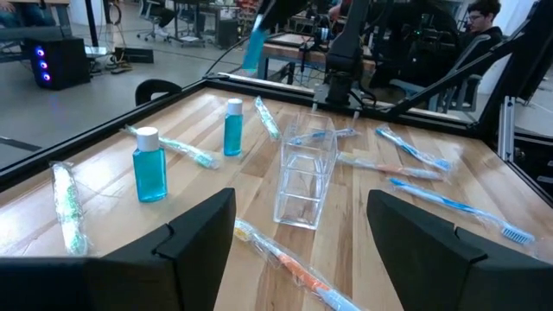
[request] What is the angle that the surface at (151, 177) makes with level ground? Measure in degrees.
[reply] 89
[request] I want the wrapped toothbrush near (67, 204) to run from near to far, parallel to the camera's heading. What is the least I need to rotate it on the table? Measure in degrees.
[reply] 41
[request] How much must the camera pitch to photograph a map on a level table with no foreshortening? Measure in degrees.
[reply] 61
